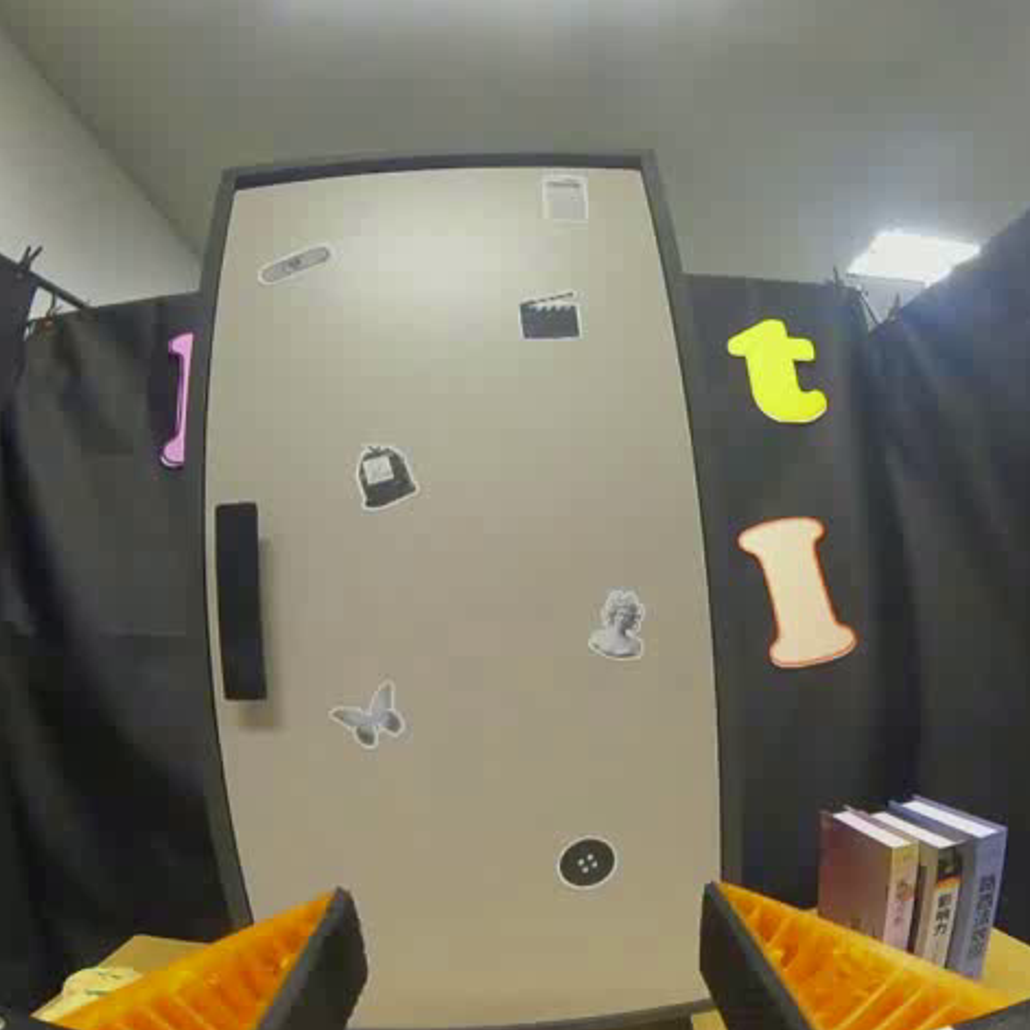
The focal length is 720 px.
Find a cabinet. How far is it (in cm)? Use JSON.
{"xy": [464, 613], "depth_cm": 44.4}
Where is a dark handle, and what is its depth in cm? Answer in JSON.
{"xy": [239, 600], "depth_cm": 41.2}
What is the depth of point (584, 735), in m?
0.446
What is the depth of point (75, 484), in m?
1.072
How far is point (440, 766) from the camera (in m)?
0.434
